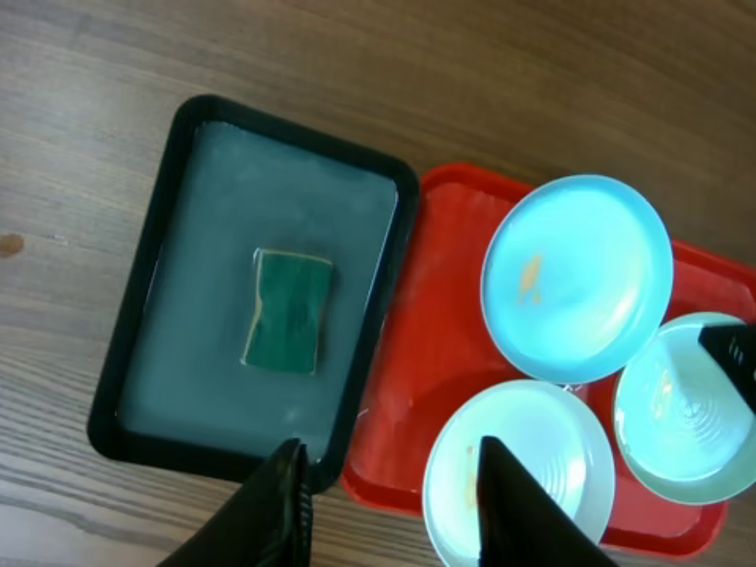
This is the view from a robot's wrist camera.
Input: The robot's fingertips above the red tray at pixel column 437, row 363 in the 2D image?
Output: no
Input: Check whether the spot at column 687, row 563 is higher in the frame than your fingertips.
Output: no
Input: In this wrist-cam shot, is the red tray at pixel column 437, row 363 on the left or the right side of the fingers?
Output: right
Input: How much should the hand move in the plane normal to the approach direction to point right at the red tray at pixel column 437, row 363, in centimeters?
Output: right 3.7 centimeters / down 18.5 centimeters
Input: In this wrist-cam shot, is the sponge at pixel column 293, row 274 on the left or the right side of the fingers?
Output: left
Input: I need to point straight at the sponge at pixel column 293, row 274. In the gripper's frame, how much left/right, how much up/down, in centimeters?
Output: left 7.6 centimeters / down 9.1 centimeters
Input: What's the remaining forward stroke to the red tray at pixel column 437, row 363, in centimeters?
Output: ~30.0 centimeters
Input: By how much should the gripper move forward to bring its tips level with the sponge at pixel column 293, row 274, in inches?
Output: ~11.0 inches
